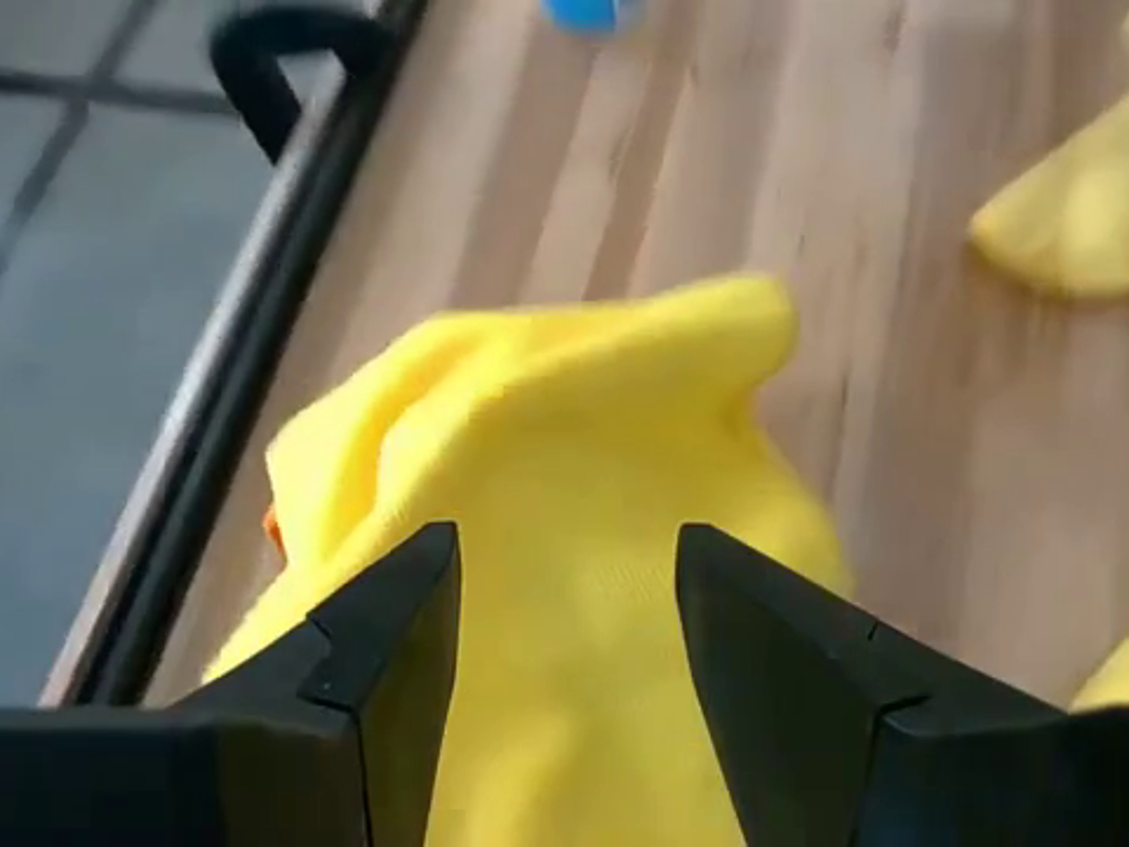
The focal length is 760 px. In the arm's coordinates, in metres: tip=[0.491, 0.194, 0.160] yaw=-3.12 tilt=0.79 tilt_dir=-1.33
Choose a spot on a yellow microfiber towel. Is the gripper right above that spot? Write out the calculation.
Yellow microfiber towel: at (546, 427)
Where the gripper would land: (639, 662)
Offset right in the picture ≈ -0.019 m
Offset up in the picture ≈ 0.059 m
Picture right, in the arm's axes = (cos(yaw), sin(yaw)) = (cos(-3.12), sin(-3.12)) = (-1.000, -0.022)
Picture up, in the arm's axes = (-sin(yaw), cos(yaw)) = (0.022, -1.000)
Move = offset right × picture right + offset up × picture up = -0.019 × (-1.000, -0.022) + 0.059 × (0.022, -1.000) = (0.020, -0.059) m
Target = tip + move = (0.491, 0.194) + (0.020, -0.059) = (0.511, 0.135) m
Distance to move = √(0.020² + (-0.059)²) = 0.062 m
Lined up (within 0.02 m)? 0.062 ≥ 0.02, so no
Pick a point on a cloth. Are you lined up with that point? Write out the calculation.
Cloth: at (1123, 219)
Where the gripper would land: (639, 662)
Offset right in the picture ≈ 0.182 m
Offset up in the picture ≈ 0.152 m
Picture right, in the arm's axes = (cos(yaw), sin(yaw)) = (cos(-3.12), sin(-3.12)) = (-1.000, -0.022)
Picture up, in the arm's axes = (-sin(yaw), cos(yaw)) = (0.022, -1.000)
Move = offset right × picture right + offset up × picture up = 0.182 × (-1.000, -0.022) + 0.152 × (0.022, -1.000) = (-0.179, -0.156) m
Target = tip + move = (0.491, 0.194) + (-0.179, -0.156) = (0.312, 0.038) m
Distance to move = √((-0.179)² + (-0.156)²) = 0.237 m
Lined up (within 0.02 m)? 0.237 ≥ 0.02, so no
